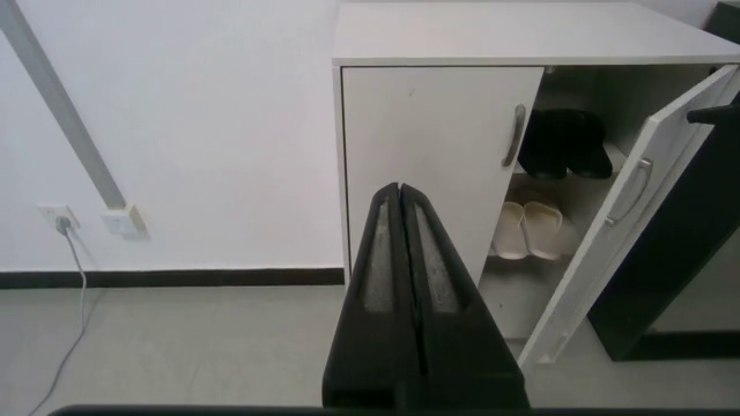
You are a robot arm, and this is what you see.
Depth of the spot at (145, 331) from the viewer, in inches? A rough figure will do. ~42 in
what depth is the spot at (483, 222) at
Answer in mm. ~635 mm
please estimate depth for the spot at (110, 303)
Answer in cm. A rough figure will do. ~113 cm
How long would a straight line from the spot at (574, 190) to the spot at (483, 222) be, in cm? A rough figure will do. ~36 cm
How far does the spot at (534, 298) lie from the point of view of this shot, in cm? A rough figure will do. ~98 cm
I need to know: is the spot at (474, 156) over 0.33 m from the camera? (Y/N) Y
